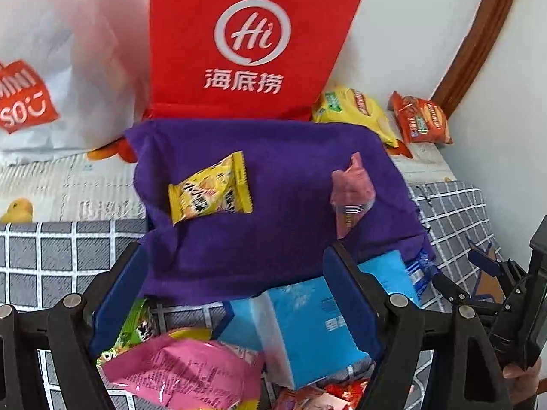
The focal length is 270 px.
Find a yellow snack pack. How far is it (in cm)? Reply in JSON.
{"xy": [219, 186], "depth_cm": 25.2}
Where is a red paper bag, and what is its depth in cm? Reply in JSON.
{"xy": [250, 14], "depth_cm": 24.1}
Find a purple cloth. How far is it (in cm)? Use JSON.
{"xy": [219, 256], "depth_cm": 25.3}
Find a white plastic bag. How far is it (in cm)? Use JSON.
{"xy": [28, 67], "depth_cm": 17.9}
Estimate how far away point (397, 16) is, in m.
0.360
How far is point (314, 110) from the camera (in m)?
0.397
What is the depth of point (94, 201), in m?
0.270
